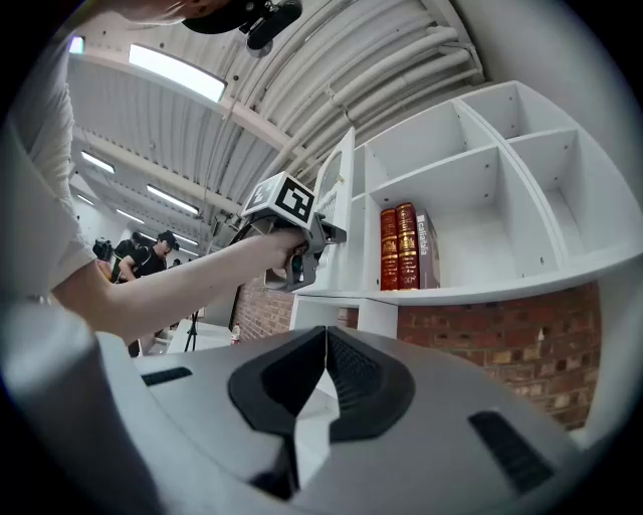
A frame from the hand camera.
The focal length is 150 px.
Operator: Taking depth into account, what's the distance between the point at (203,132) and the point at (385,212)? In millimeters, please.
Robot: 2486 mm
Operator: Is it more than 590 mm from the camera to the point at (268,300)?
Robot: yes
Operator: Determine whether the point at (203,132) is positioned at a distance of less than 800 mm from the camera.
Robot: no
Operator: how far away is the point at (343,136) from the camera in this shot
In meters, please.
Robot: 1.122 m
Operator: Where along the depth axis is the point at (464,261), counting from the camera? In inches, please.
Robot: 15.0 in
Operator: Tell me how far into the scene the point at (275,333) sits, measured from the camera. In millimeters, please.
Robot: 1114 mm
